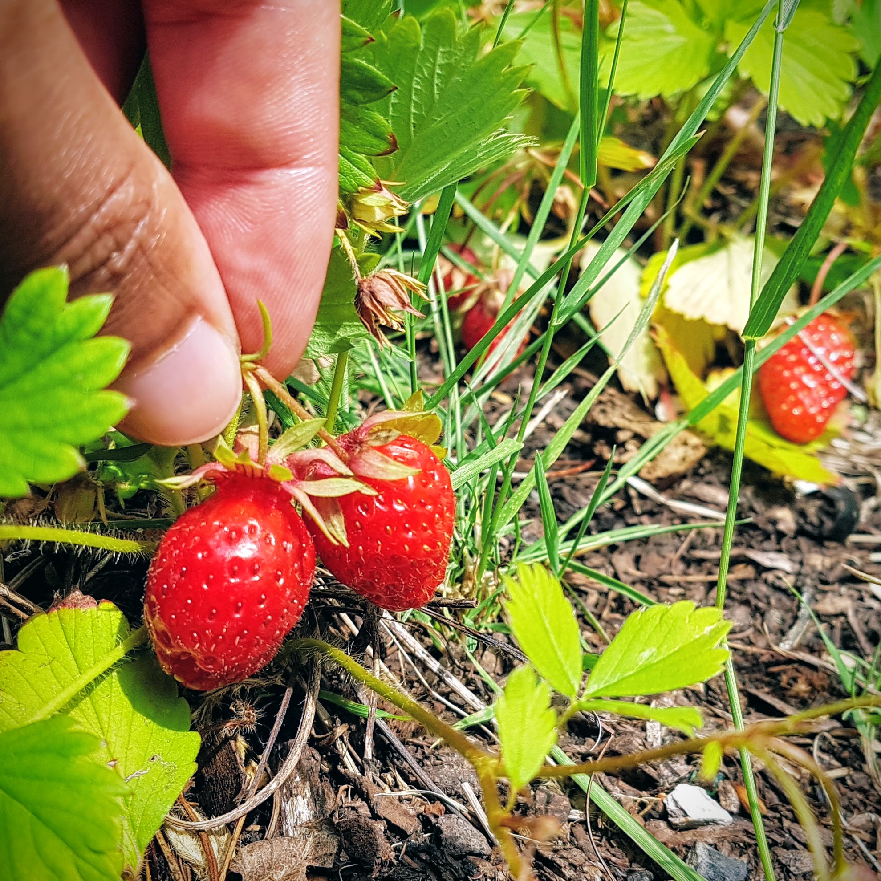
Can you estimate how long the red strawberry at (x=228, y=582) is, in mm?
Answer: 23 millimetres.
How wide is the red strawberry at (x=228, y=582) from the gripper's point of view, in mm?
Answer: 16 millimetres.
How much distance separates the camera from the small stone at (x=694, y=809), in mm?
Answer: 149 millimetres.
